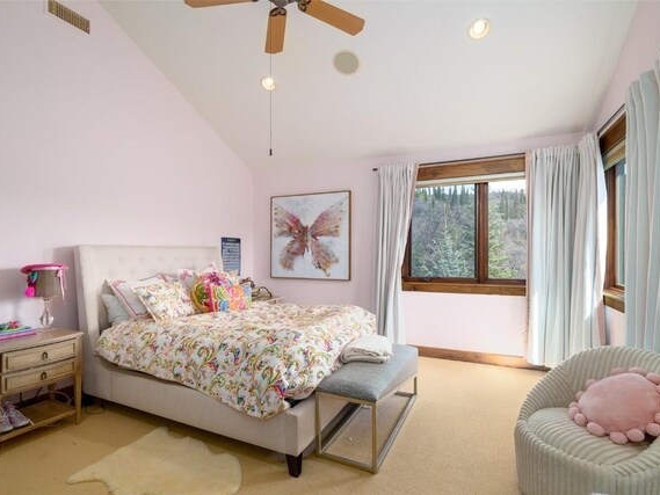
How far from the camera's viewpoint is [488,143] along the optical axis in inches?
154

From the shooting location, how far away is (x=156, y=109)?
12.2 feet

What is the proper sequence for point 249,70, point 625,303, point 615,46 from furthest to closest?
point 249,70
point 615,46
point 625,303

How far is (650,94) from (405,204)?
2267 mm

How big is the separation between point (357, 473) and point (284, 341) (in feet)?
2.72

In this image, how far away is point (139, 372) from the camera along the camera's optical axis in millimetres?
2573

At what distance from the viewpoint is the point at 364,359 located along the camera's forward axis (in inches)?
96.3

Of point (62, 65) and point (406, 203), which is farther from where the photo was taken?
point (406, 203)

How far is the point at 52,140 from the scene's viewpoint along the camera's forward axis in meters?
2.86

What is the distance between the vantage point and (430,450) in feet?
7.45

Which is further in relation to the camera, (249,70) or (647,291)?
(249,70)

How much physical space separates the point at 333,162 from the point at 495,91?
1979 mm

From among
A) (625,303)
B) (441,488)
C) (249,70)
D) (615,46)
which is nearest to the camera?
(441,488)

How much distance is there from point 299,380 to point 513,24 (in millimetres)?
2955

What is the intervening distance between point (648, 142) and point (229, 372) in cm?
275

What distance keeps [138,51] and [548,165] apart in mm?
4141

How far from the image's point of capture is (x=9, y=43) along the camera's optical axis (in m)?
2.61

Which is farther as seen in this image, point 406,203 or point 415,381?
point 406,203

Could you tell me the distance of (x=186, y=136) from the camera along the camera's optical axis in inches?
160

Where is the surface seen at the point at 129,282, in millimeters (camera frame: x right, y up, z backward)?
(-1755, -303, -3150)

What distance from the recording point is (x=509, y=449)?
229 centimetres

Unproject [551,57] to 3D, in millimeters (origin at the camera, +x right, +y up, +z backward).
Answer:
(1767, 1521, -2957)

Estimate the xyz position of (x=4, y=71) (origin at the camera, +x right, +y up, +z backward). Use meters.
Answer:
(-2.35, 1.27, -2.58)
